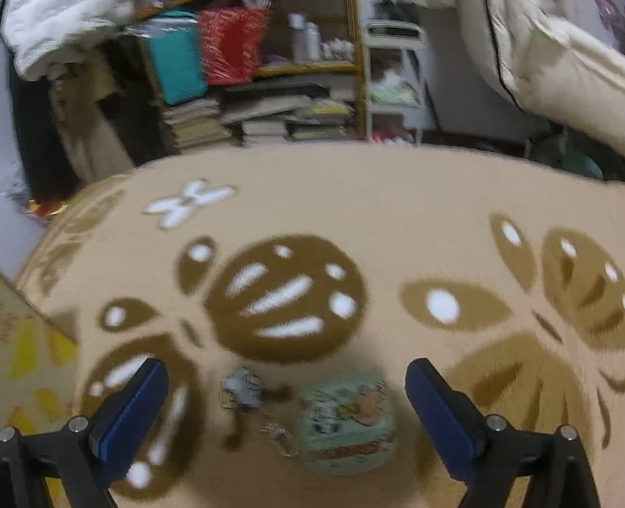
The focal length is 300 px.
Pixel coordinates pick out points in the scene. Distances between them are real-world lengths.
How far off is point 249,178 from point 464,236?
23.6 centimetres

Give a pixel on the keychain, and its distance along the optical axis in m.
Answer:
(242,391), 0.167 m

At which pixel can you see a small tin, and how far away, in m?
[347,427], 0.130 m

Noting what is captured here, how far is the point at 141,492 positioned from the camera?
11.6 centimetres

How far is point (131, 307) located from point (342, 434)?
0.628 ft

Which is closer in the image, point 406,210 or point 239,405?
point 239,405

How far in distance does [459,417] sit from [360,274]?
157 millimetres

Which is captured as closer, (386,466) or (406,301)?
(386,466)

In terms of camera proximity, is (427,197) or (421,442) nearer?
(421,442)

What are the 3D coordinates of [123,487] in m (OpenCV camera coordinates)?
(-0.120, 0.149, 0.116)

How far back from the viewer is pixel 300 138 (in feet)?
3.336

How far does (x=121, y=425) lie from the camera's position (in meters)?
0.062

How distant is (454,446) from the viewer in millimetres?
66

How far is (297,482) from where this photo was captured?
129mm

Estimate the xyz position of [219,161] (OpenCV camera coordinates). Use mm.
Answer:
(-125, -128, 378)

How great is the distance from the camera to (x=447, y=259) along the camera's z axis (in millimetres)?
229

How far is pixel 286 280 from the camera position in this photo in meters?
0.222

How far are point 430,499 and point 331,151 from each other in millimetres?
369

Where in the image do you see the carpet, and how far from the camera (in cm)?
(383, 228), 25.7 cm

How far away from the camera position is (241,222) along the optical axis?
27.0cm
